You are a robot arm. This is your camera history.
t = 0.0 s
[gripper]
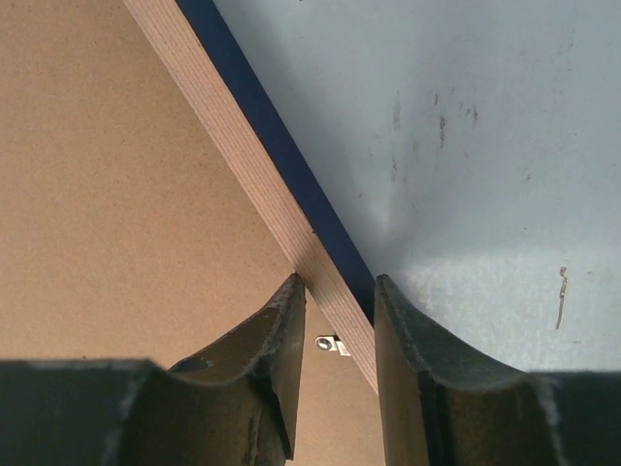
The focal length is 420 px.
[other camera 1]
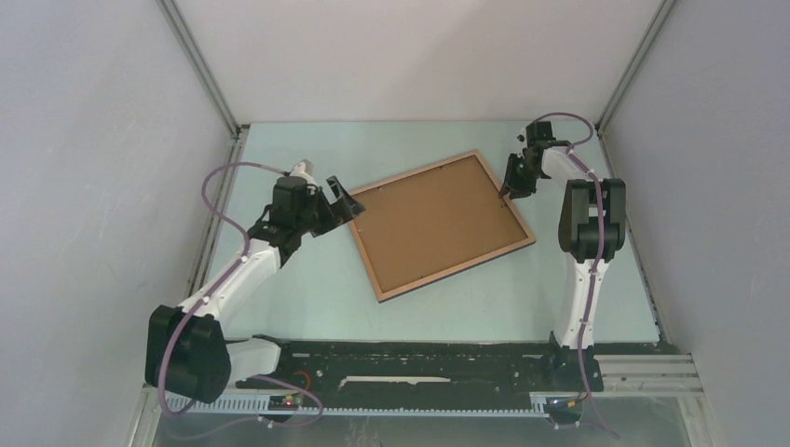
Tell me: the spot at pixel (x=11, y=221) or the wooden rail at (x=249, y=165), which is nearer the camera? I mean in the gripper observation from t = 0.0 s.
the wooden rail at (x=249, y=165)

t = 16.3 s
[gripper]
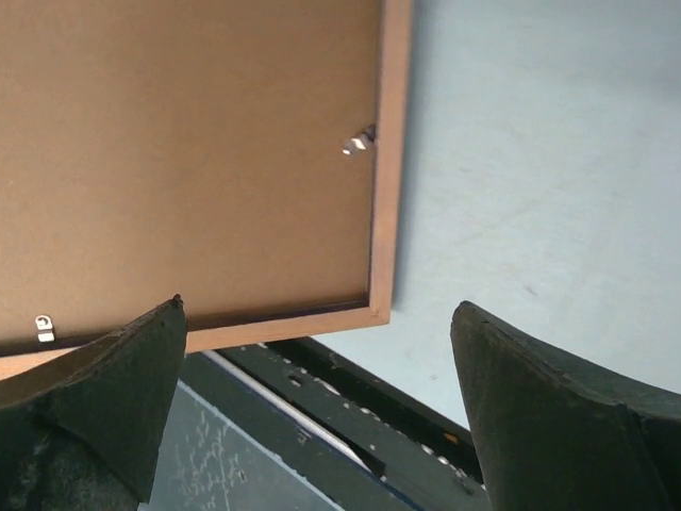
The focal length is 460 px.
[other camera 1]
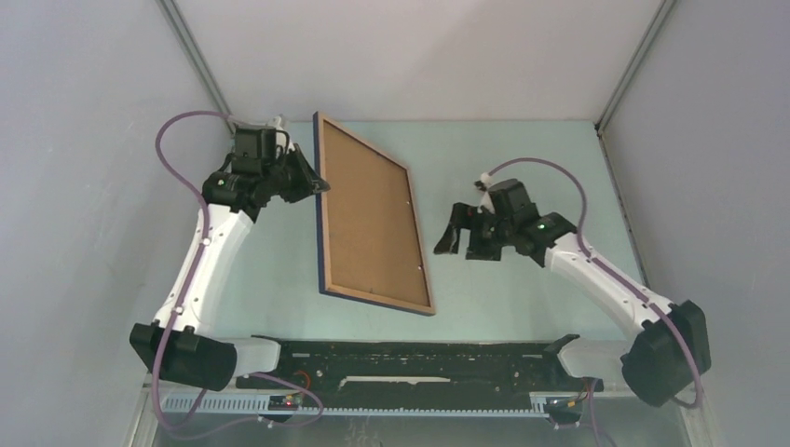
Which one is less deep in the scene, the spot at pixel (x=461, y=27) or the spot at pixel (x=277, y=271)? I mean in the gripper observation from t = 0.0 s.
the spot at pixel (x=461, y=27)

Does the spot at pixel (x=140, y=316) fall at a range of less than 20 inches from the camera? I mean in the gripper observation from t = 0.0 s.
yes

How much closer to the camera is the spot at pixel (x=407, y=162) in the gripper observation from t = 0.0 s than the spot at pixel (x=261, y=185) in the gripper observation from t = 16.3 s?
5.2 inches

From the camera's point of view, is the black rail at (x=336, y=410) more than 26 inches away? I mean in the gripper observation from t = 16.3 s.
no

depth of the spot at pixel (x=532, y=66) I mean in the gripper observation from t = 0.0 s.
4.1 inches

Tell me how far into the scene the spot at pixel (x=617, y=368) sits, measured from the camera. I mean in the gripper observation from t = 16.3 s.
9.7 inches

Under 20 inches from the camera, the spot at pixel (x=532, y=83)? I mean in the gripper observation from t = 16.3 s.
yes

